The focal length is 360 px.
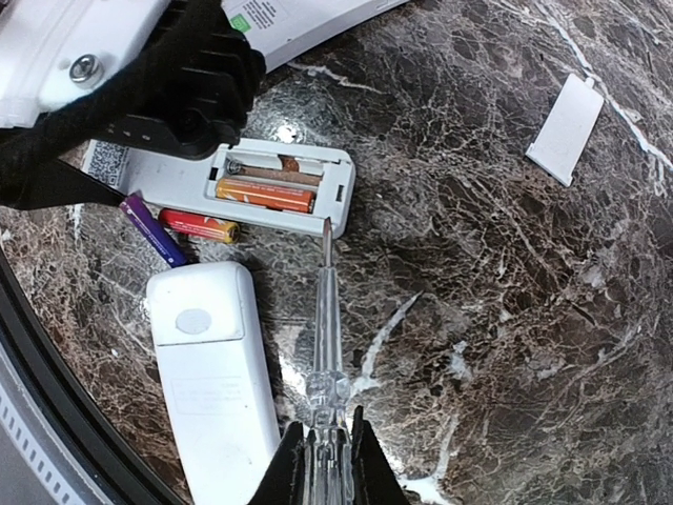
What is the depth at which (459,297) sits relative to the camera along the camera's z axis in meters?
0.152

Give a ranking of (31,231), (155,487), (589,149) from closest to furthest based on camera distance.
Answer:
1. (589,149)
2. (155,487)
3. (31,231)

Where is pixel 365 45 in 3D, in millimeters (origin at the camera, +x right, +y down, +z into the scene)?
(20, -106, 163)

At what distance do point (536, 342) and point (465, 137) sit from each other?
0.101 meters

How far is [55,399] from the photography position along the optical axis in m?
0.186

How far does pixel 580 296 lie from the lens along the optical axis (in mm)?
142

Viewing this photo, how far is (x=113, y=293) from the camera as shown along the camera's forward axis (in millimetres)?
180

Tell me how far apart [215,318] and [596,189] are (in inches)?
7.55

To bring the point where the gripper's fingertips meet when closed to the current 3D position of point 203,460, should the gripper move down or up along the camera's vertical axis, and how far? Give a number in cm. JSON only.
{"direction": "down", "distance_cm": 4.8}

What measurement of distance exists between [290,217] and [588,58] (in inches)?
7.31

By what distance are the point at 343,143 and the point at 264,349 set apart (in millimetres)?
103

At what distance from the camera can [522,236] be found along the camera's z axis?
148mm

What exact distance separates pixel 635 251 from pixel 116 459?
0.322 metres

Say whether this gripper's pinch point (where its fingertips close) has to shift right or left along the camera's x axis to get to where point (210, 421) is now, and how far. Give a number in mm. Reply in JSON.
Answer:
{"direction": "left", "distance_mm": 54}

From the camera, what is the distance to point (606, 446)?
0.133m

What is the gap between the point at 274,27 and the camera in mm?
153

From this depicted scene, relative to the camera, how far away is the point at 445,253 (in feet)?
0.503

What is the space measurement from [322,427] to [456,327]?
9.1 cm

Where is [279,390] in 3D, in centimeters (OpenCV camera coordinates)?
(-2.3, 6.5, 16.2)

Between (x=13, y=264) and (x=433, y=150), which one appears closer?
(x=433, y=150)

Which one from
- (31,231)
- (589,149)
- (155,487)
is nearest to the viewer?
(589,149)

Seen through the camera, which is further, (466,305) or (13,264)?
(13,264)

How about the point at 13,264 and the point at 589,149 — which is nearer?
the point at 589,149

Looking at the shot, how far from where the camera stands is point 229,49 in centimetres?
6.3

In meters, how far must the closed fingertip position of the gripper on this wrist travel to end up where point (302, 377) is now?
0.068

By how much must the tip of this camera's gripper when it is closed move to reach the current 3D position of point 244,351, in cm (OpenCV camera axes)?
(-3.6, -1.0, 5.4)

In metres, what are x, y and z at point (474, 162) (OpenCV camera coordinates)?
(0.068, -0.042, 0.153)
